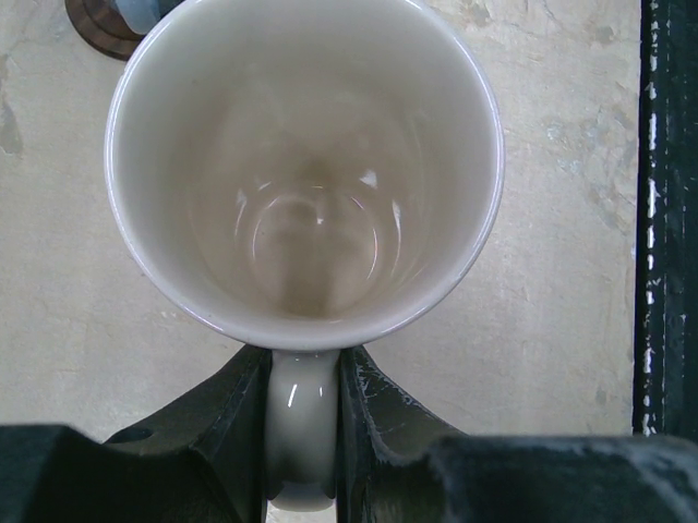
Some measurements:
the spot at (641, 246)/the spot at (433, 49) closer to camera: The spot at (433, 49)
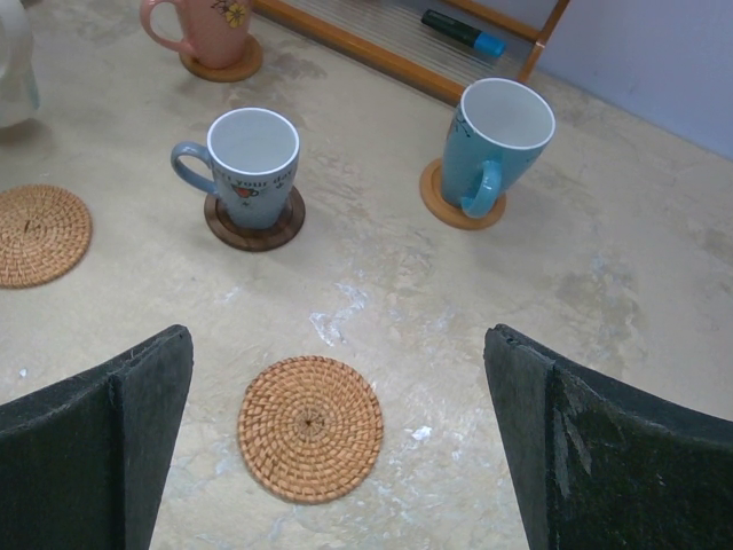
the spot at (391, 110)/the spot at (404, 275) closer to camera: The spot at (404, 275)
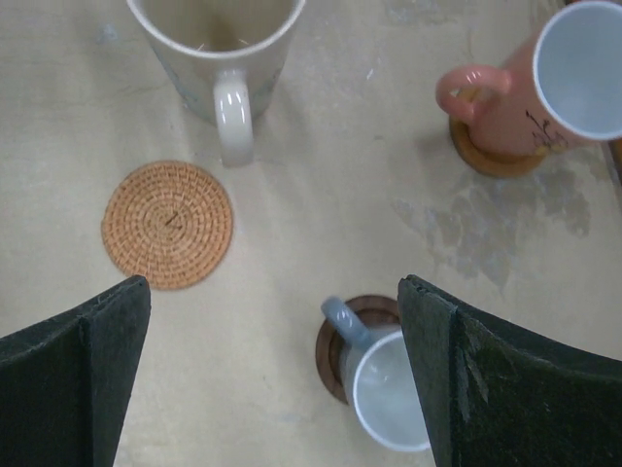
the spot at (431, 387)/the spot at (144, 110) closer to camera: The spot at (431, 387)
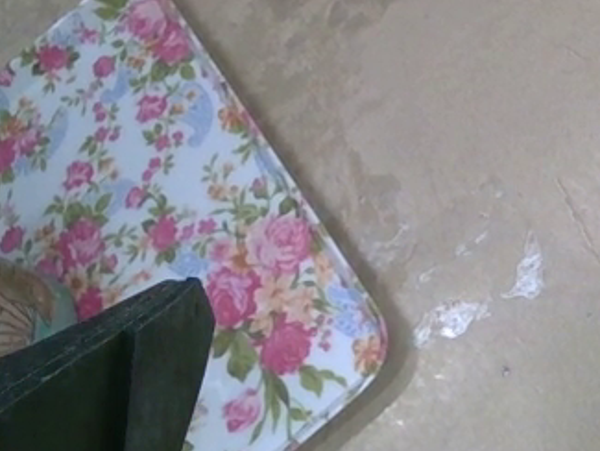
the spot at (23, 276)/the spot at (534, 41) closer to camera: The spot at (534, 41)
